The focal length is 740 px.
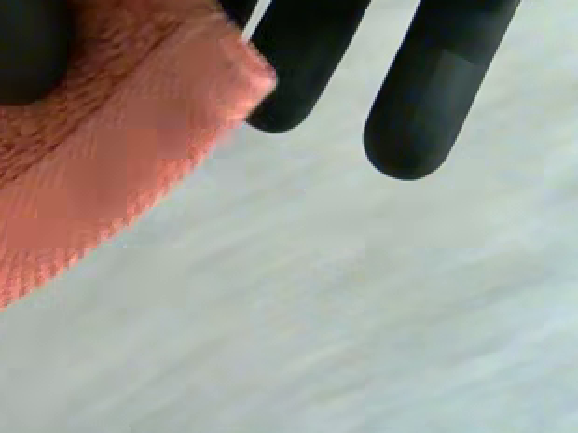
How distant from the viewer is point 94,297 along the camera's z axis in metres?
0.501

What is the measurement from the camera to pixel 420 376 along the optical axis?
603 millimetres

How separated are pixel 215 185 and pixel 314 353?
0.150 metres

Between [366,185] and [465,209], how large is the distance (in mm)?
86

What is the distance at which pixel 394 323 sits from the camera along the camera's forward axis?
0.588 meters

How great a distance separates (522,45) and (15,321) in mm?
432

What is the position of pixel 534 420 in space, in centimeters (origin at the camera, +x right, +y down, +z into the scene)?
(19.6, 16.5, 64.7)

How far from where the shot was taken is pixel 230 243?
530 mm

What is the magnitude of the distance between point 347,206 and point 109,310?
19.0 centimetres

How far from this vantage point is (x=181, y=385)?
0.535 m

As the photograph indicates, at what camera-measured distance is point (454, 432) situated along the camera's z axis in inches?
24.47

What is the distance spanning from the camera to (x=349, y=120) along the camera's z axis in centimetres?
54.8

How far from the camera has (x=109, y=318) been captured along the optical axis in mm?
507

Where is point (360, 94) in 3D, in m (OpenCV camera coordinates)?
(0.052, -0.090, 0.548)

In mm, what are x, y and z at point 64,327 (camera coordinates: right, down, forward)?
(-154, 77, 497)

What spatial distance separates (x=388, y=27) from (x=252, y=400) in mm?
293

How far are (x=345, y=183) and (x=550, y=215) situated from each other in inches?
7.12

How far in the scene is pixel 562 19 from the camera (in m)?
0.602
